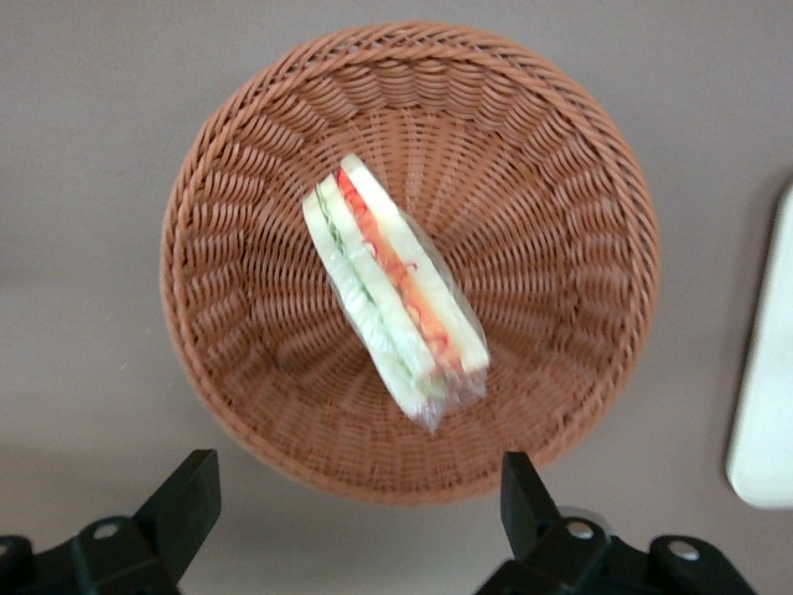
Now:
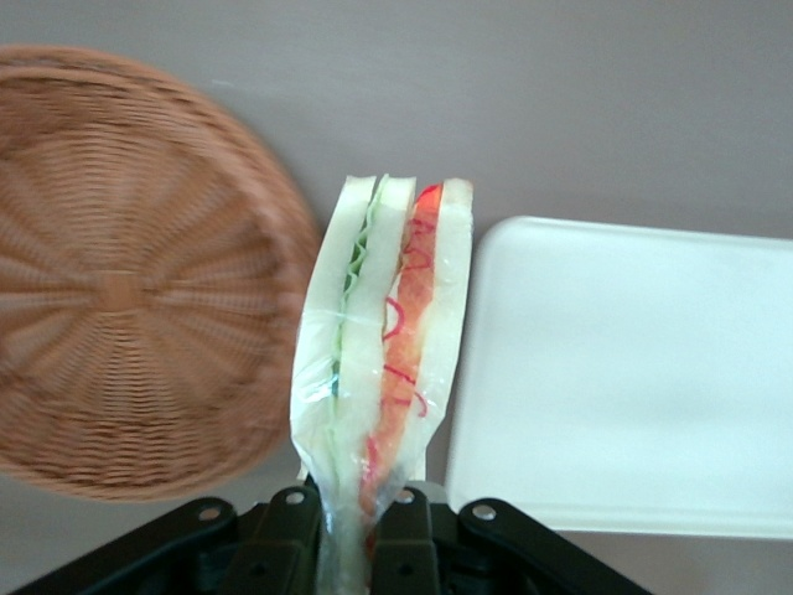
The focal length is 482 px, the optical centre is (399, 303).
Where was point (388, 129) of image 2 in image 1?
[681, 80]
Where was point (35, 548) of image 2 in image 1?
[300, 556]
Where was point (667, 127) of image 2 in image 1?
out of view
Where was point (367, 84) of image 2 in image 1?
[660, 33]
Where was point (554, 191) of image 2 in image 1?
out of view
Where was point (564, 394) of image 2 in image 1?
out of view
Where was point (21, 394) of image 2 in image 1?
[302, 401]
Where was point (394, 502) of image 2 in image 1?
on the gripper
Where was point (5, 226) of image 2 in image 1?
[290, 228]
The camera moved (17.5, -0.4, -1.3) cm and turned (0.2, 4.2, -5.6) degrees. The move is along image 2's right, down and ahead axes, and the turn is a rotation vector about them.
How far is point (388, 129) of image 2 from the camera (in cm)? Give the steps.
Same point in image 1: (681, 80)
Lens distortion: small
With the camera's turn undone = (681, 80) rotated by (-0.2, -4.2, 5.6) degrees = (654, 117)
Disparity in x = 654 - 388 = 266 px
Pixels from centre = 654 - 399 = 255 px
Depth = (focal length * move right - pixels from centre * move ahead) / disparity = (482 * 17.5 - 255 * (-1.3)) / 266 = (8435 - (-331.5)) / 266 = 8766.5 / 266 = 33.0 cm
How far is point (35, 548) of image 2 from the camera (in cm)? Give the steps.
Same point in image 1: (300, 556)
Lens distortion: small
With the camera's turn undone = (300, 556) rotated by (-0.2, -4.2, 5.6) degrees = (237, 550)
Disparity in x = 237 - 35 = 202 px
Pixels from centre = 237 - 399 = -162 px
Depth = (focal length * move right - pixels from centre * move ahead) / disparity = (482 * 17.5 - (-162) * (-1.3)) / 202 = (8435 - 210.6) / 202 = 8224.4 / 202 = 40.7 cm
